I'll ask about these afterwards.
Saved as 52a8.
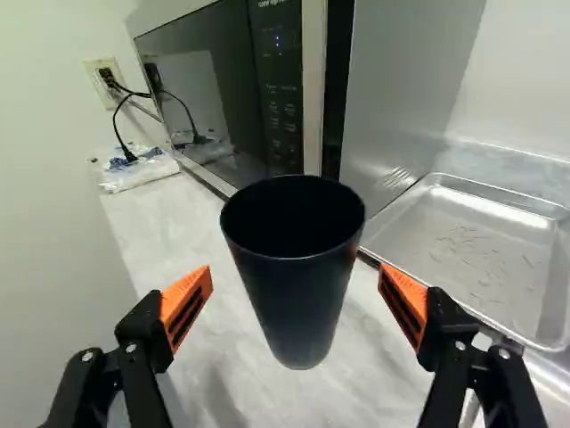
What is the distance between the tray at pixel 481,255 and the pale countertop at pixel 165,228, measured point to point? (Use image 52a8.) 521 millimeters
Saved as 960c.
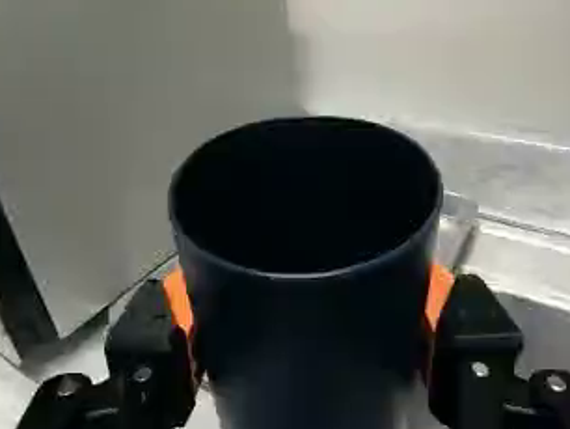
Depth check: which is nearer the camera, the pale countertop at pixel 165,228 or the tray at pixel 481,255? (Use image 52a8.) the tray
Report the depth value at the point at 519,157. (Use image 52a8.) 380 millimeters
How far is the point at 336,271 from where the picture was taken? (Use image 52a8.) 114 millimeters
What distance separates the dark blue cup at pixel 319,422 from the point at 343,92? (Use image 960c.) 497 millimeters
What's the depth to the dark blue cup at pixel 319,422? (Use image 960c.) 124 millimeters
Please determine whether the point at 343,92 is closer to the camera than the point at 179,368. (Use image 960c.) nope
